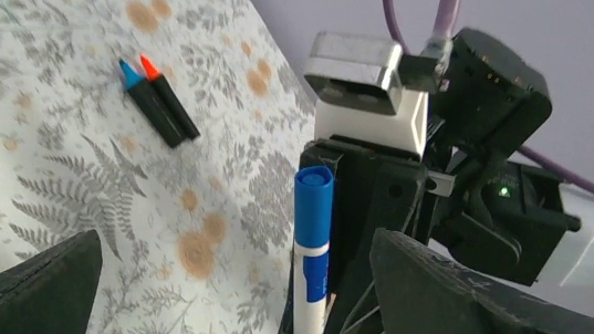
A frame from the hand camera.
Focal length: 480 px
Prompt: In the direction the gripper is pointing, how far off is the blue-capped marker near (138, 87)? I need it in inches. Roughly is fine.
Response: 11 in in the pointing direction.

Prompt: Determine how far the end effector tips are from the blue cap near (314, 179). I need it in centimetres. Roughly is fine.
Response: The blue cap near (314, 179) is 5 cm away.

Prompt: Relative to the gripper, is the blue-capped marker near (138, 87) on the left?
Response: yes

